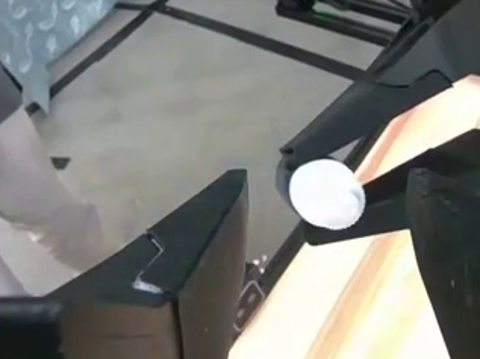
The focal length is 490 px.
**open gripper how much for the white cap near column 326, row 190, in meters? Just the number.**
0.019

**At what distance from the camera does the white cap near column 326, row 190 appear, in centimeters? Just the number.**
12.3

